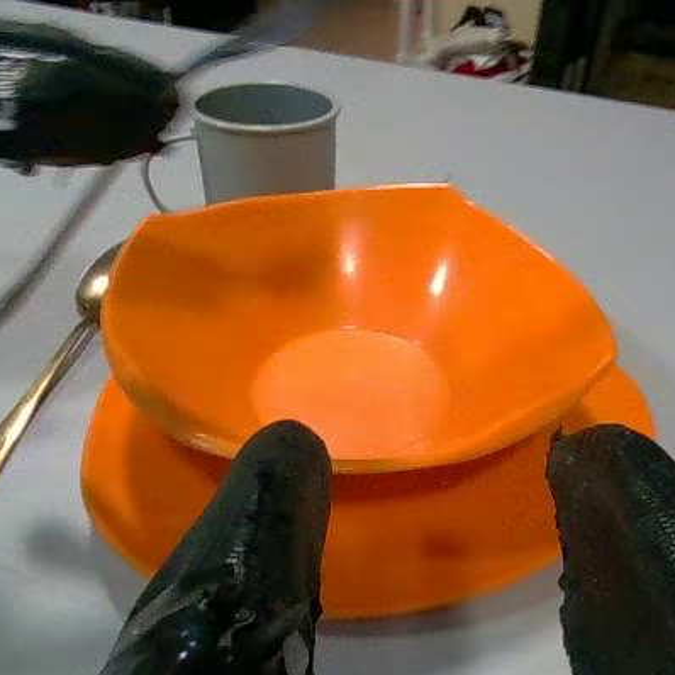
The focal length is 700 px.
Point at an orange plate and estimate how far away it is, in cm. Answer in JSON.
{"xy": [380, 317], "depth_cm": 33.7}
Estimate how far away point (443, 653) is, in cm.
22.8
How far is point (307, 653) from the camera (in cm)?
7.2
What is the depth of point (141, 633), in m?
0.061
